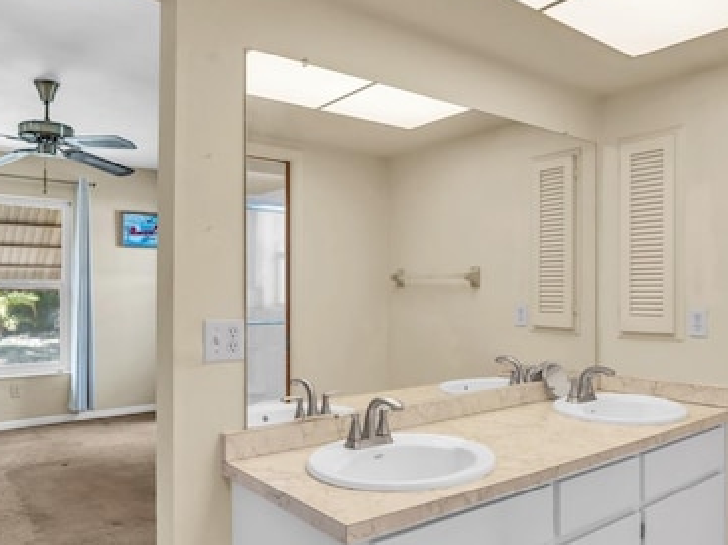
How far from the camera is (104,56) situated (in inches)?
128

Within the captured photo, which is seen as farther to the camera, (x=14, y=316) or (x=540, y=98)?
(x=14, y=316)

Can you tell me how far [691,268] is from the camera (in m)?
2.59

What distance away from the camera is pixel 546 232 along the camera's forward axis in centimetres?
270

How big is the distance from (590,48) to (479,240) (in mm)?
825

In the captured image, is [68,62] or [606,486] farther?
[68,62]

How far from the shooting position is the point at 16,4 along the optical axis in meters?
2.66

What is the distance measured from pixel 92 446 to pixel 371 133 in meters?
3.92

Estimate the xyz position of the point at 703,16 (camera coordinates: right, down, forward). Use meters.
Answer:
(1.15, -0.86, 2.14)

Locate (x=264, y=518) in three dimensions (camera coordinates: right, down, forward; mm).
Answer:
(-254, 630, 1516)

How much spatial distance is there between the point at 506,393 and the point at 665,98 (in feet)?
4.79

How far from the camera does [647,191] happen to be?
8.95ft

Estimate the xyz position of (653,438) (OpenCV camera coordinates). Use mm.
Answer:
(958, 555, 2002)

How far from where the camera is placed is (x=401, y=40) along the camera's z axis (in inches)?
83.9

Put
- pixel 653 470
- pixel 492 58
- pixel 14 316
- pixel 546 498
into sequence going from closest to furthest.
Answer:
pixel 546 498, pixel 653 470, pixel 492 58, pixel 14 316

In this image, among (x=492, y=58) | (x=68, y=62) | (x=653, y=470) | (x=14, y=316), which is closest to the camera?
(x=653, y=470)

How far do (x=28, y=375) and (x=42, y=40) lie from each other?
12.0 feet

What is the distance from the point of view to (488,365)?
250 cm

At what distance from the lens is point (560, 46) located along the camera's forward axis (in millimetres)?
2344

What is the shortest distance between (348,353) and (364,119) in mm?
826

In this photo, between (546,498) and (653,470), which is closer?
(546,498)

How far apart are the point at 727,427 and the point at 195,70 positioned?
2.36m

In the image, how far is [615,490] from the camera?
1876 millimetres
